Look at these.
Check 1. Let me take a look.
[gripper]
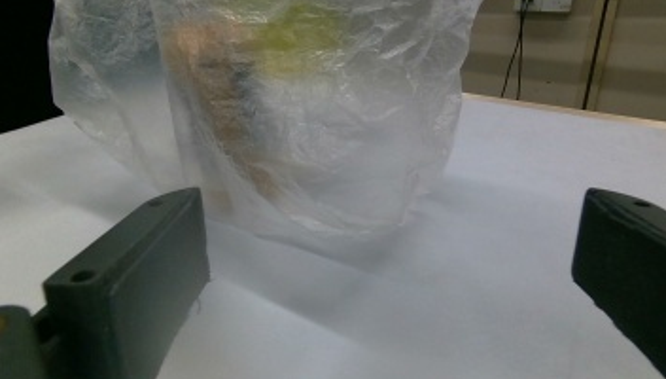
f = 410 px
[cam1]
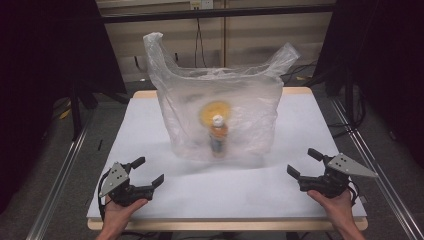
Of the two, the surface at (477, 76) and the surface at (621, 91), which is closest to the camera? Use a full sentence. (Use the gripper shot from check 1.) For the surface at (477, 76) versus the surface at (621, 91), closer to the camera is the surface at (621, 91).
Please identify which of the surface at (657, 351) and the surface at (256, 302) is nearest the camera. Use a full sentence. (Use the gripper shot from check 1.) From the camera's viewpoint, the closer of the surface at (657, 351) and the surface at (256, 302) is the surface at (657, 351).
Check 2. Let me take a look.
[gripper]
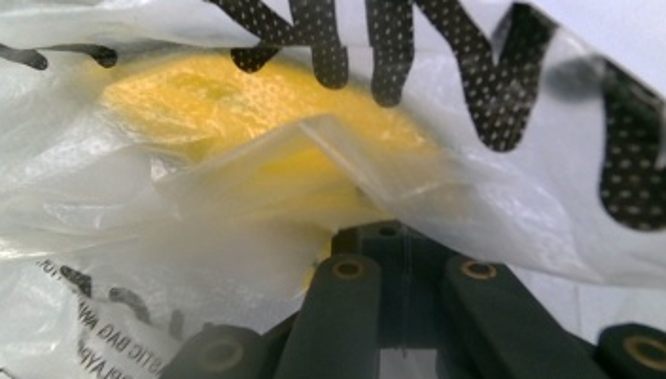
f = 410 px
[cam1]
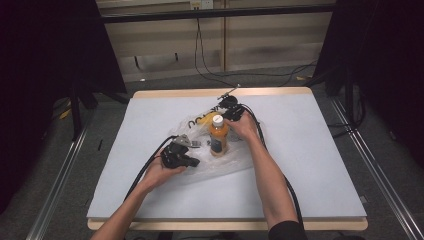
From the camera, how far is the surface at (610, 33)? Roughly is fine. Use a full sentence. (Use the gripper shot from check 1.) The surface at (610, 33) is at a depth of 4 ft.
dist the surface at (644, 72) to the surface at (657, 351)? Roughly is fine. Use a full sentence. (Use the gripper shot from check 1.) From the surface at (644, 72) to the surface at (657, 351) it is 5 ft.
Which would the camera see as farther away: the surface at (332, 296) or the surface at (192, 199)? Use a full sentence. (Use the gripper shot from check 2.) For the surface at (332, 296) versus the surface at (192, 199), the deeper object is the surface at (192, 199).
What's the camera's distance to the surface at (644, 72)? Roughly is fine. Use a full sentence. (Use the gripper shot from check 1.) Looking through the camera, the surface at (644, 72) is about 4 ft away.
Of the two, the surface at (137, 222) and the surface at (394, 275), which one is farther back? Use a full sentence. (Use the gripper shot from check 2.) Of the surface at (137, 222) and the surface at (394, 275), the one farther from the camera is the surface at (137, 222).
